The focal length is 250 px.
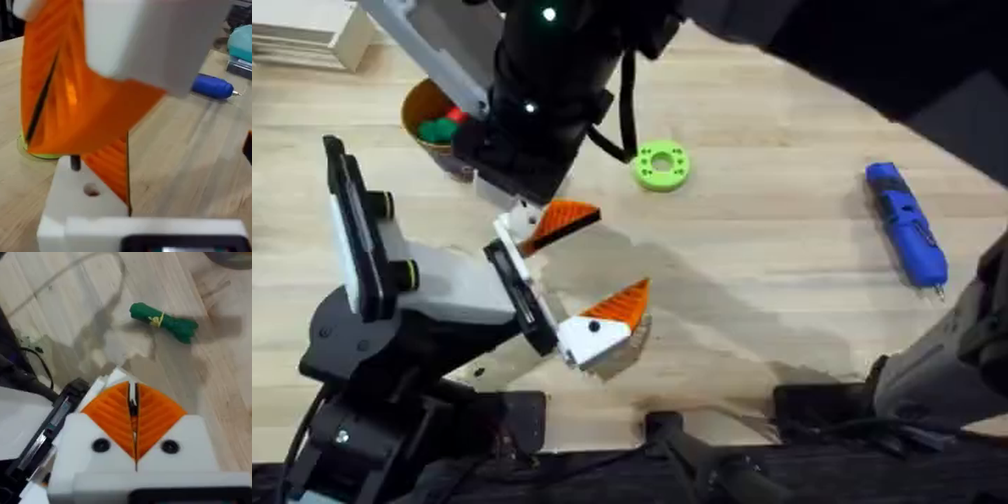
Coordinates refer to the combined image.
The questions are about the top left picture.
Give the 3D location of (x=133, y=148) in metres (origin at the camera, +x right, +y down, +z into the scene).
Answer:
(0.012, 0.038, 0.423)

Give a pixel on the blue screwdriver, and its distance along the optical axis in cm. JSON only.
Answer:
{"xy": [211, 85], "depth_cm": 59.6}

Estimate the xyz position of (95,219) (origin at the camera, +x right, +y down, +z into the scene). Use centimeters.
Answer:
(-1.2, 3.7, 10.1)

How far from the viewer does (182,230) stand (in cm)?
9.0

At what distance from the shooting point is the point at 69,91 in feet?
0.337

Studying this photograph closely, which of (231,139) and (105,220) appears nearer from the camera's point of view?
(105,220)

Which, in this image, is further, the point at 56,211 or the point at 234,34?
the point at 234,34

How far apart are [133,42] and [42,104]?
0.063 m

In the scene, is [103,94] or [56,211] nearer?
[103,94]

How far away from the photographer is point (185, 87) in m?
0.095

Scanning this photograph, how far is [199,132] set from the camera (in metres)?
0.493

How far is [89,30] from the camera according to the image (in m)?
0.081

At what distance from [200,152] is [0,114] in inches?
13.78

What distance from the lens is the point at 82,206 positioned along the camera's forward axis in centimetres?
11.0

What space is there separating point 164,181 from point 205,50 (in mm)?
308

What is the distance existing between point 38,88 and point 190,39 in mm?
79

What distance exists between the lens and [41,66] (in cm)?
12.8

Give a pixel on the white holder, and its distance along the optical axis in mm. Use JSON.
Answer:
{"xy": [86, 206], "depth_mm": 110}

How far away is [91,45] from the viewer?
8.0cm
